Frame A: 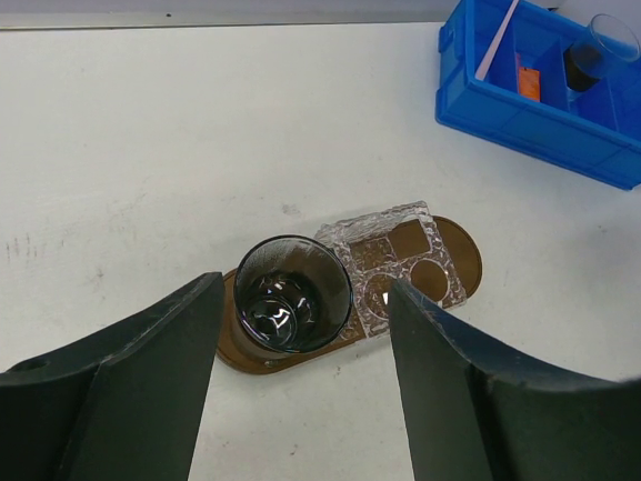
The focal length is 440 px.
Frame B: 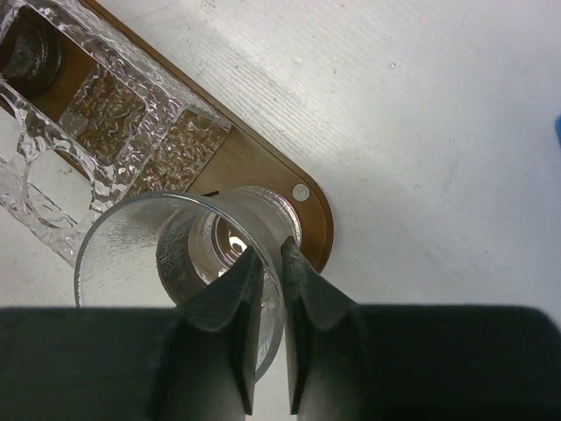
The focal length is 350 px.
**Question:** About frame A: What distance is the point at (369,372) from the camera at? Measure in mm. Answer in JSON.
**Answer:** {"estimate_mm": 430}

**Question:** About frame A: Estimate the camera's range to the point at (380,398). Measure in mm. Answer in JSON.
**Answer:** {"estimate_mm": 424}

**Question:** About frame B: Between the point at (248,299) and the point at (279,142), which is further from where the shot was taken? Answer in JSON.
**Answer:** {"estimate": "point at (279,142)"}

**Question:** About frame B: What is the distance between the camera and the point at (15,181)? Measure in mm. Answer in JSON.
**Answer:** {"estimate_mm": 162}

